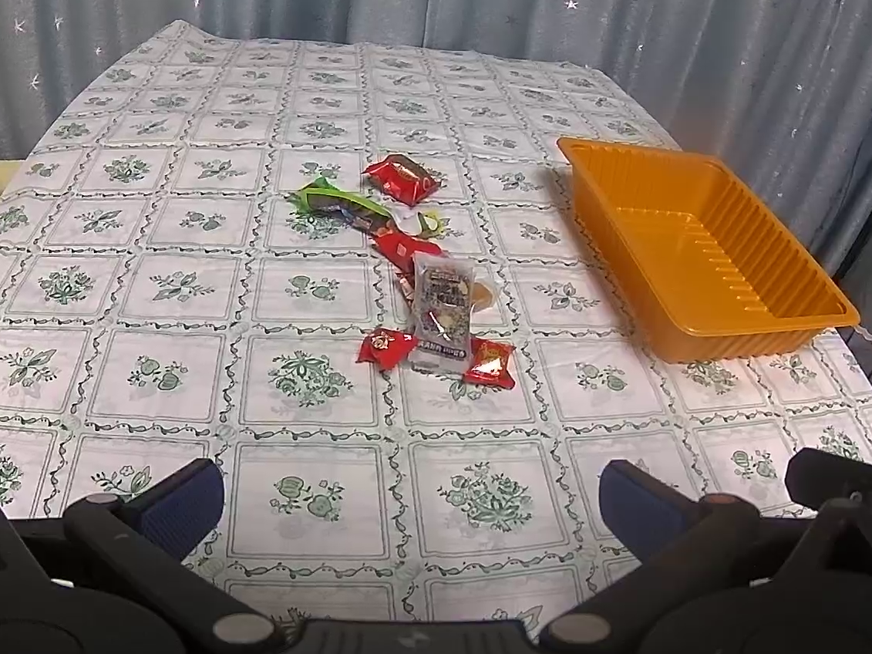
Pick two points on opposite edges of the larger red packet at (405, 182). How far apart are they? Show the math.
Real span ≈ 5.9 cm
Edges: (375, 162), (428, 197)
Span in the image = √((428 - 375)² + (197 - 162)²) = 64 px
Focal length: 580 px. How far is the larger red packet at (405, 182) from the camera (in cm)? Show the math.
Distance from the camera = focal length · real span / span in the image = 580 · 5.9 / 64 = 53.5 cm
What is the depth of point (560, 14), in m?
0.894
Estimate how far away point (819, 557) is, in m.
0.064
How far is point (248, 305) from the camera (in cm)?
40.9
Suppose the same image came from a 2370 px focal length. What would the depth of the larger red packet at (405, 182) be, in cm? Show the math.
Distance from the camera = focal length · real span / span in the image = 2370 · 5.9 / 64 = 218.5 cm
